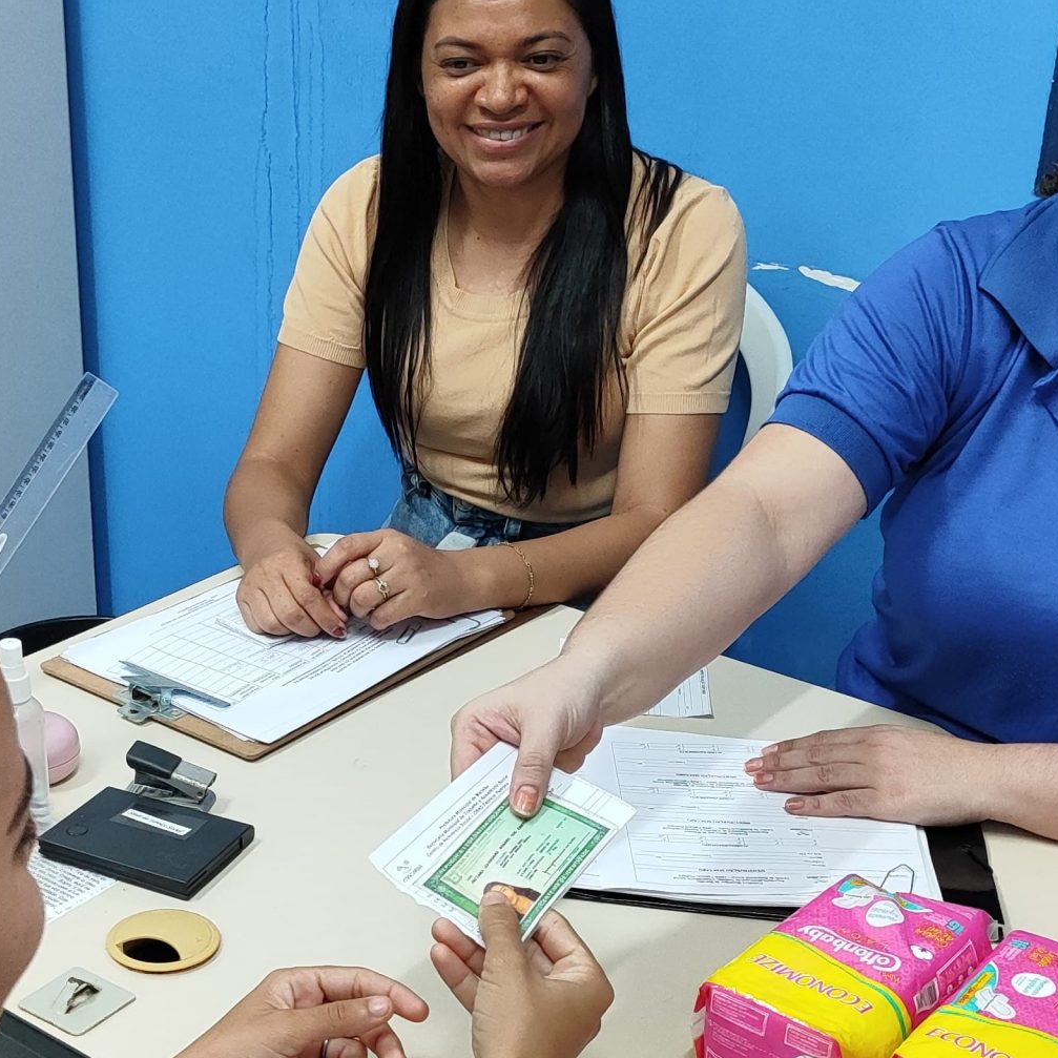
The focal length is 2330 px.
Operator: What is the distance between the camera and the clipboard at 224,734?
Robot: 4.7 feet.
Operator: How far is the point at 1039,702 from where the picture was taken?
Robot: 4.9 feet.
Operator: Give the depth of the point at 646,210 relative to the camera.
Robot: 6.0 feet.
Operator: How far does the camera sit from the point at 987,85?
Robot: 6.0 feet.
Operator: I want to know how far the point at 115,1002 is from the camera.
Robot: 3.9 feet.
Operator: Roughly how far is the point at 646,210 from the clipboard at 224,734 in the actual scene?
Robot: 2.1 feet.
